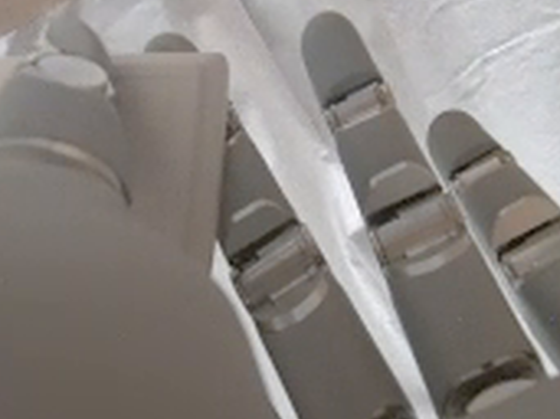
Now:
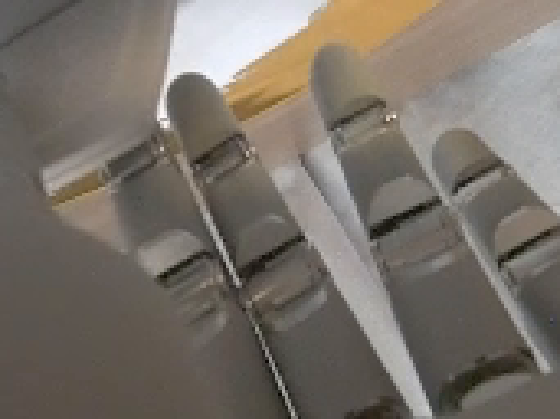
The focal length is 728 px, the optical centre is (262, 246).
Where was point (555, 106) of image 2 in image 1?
out of view
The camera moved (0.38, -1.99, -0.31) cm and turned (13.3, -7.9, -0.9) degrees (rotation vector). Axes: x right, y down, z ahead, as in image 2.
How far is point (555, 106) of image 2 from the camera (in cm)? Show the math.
In image 1: out of view, so can't triangulate
Estimated depth ~ 47.1 cm
